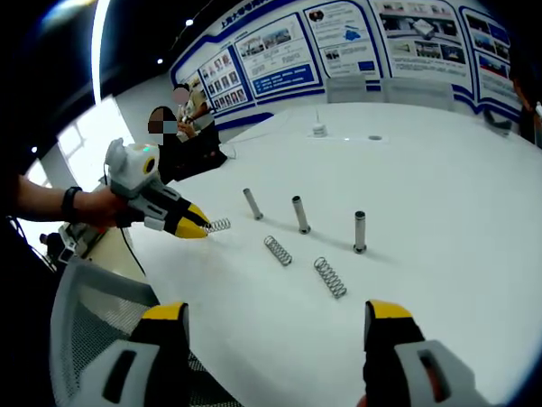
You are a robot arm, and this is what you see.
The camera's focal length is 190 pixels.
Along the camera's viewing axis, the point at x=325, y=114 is 80 centimeters out.
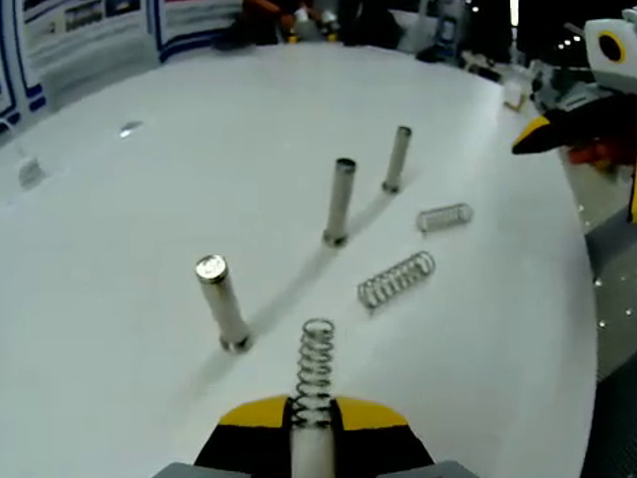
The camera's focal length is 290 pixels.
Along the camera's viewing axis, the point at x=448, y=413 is 11 centimeters out.
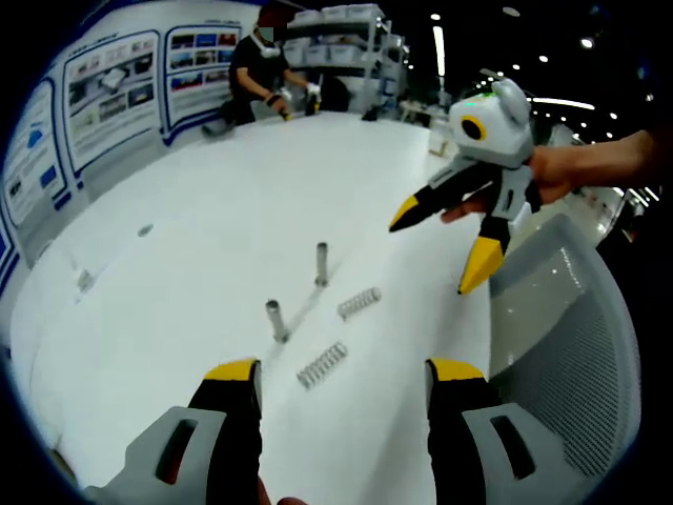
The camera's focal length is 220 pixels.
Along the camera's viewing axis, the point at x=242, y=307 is 23 centimeters out.
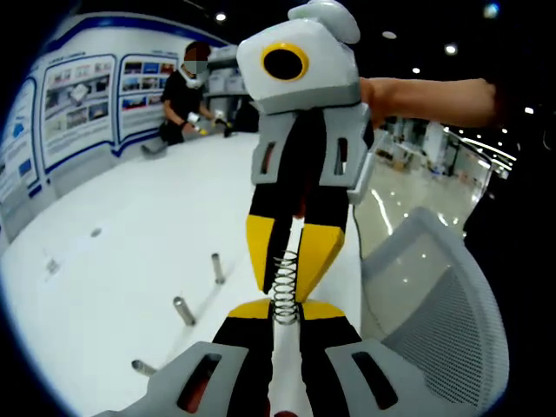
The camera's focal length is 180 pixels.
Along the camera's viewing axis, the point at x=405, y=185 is 340 centimeters out.
